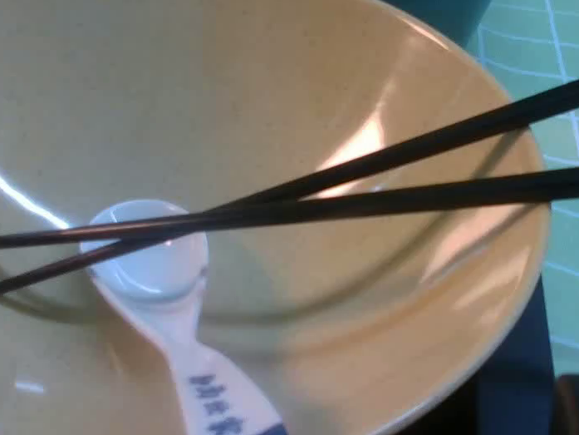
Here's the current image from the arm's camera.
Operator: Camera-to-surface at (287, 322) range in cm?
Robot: About 24 centimetres.
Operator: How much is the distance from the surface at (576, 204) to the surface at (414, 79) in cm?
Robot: It's about 14 centimetres.
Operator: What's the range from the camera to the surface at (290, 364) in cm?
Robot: Its depth is about 22 centimetres.
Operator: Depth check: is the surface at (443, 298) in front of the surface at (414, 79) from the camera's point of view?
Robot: Yes
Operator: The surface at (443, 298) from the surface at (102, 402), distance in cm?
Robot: Just about 10 centimetres.
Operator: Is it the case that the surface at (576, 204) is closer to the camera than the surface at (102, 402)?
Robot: No
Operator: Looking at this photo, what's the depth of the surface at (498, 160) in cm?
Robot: The camera is 20 centimetres from the surface at (498, 160).
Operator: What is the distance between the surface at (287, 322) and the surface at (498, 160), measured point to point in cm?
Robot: approx 9 centimetres
